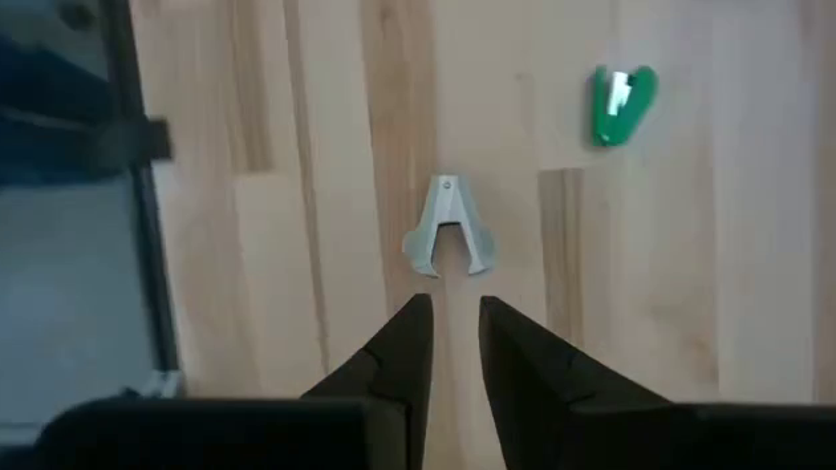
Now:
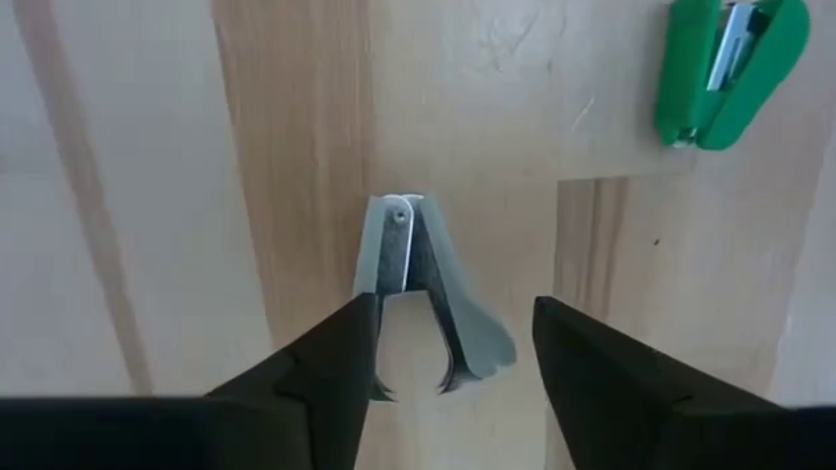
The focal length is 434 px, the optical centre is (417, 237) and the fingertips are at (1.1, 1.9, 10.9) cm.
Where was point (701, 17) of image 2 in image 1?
[599, 79]
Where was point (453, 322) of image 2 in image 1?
[469, 238]
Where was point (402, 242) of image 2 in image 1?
[447, 197]
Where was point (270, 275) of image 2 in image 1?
[383, 219]
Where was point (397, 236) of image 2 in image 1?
[445, 194]
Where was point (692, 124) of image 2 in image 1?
[600, 131]
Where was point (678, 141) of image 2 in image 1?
[599, 143]
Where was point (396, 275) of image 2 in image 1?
[443, 214]
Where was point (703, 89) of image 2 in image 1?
[605, 113]
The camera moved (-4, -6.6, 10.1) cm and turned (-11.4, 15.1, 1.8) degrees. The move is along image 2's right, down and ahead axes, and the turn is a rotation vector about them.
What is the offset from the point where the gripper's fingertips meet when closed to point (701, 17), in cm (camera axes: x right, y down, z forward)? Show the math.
In image 1: (599, 79)
Lens distortion: small
Without the rotation = (599, 79) rotated by (11.4, -15.1, -1.8) degrees = (479, -16)
Parallax in x = 479 − 701 = -222 px
Pixels from centre = 479 − 417 = 62 px
Depth = (focal length × move right − pixels from centre × move ahead) ÷ parallax = (434 × (-4) − 62 × 10.1) ÷ (-222) = (-1736 − 626.2) ÷ (-222) = -2362.2 ÷ (-222) = 10.6 cm
Right of the camera = (x − centre x) × depth ÷ focal length = (701 − 417) × 10.6 ÷ 434 = 6.9 cm
Down from the camera = (y − centre y) × depth ÷ focal length = (17 − 237) × 10.6 ÷ 434 = -5.4 cm
From the fingertips = (right, down, depth) − fingertips = (6.9, -5.4, 10.6) − (1.1, 1.9, 10.9) = (5.8, -7.3, -0.3) cm
Between the fingers? no
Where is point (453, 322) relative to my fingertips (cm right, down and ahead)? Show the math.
In image 1: (469, 238)
Lens distortion: small
Without the rotation = (469, 238) rotated by (11.4, -15.1, -1.8) degrees = (352, 150)
Parallax in y = 150 − 322 = -172 px
Pixels from centre = 150 − 237 = -87 px
Depth = (focal length × move down − pixels from centre × move ahead) ÷ parallax = (434 × (-6.6) − (-87) × 10.1) ÷ (-172) = (-2864.4 − (-878.7)) ÷ (-172) = -1985.7 ÷ (-172) = 11.5 cm
Right of the camera = (x − centre x) × depth ÷ focal length = (453 − 417) × 11.5 ÷ 434 = 1.0 cm
Down from the camera = (y − centre y) × depth ÷ focal length = (322 − 237) × 11.5 ÷ 434 = 2.3 cm
From the fingertips = (right, down, depth) − fingertips = (1.0, 2.3, 11.5) − (1.1, 1.9, 10.9) = (-0.1, 0.4, 0.6) cm
Between the fingers? yes
